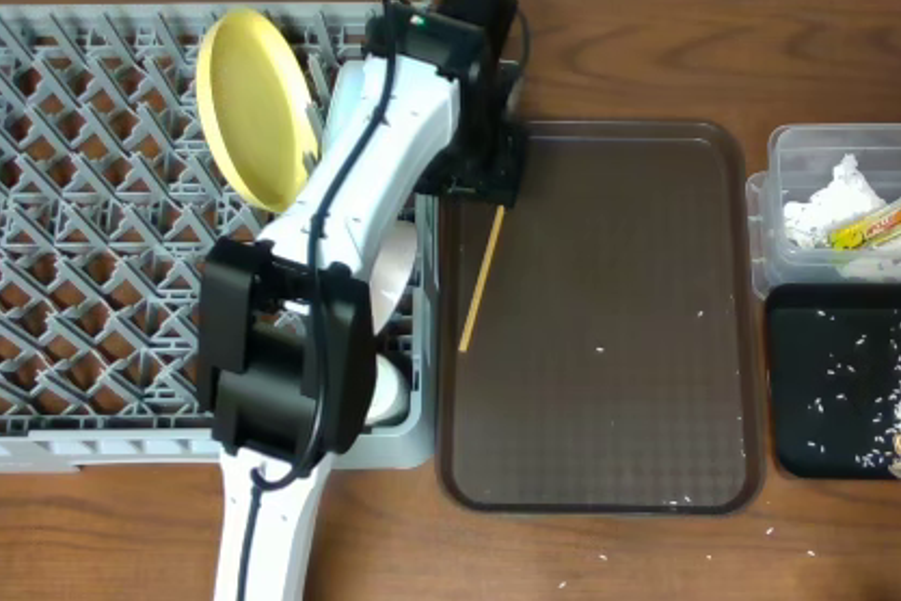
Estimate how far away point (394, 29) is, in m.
0.660
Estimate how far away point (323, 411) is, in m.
0.566
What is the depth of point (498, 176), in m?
0.826
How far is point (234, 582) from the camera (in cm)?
64.0
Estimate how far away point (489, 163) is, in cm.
82.1
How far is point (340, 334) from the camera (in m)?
0.537
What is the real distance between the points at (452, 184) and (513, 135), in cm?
6.6
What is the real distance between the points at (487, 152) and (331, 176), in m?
0.241
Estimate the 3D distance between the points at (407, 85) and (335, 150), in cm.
6.9
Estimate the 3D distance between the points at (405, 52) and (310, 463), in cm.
27.3
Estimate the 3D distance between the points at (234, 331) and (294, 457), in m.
0.085
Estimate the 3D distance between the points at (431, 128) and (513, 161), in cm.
19.8
